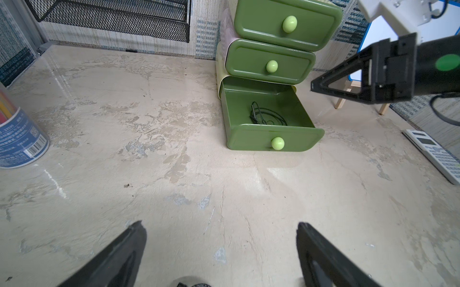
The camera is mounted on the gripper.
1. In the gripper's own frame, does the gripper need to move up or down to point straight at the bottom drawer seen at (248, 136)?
down
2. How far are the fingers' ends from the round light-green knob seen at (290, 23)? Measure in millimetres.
319 mm
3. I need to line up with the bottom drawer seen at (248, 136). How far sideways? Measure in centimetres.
4.9 cm to the right
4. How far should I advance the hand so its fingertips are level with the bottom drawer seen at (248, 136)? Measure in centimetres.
20.9 cm
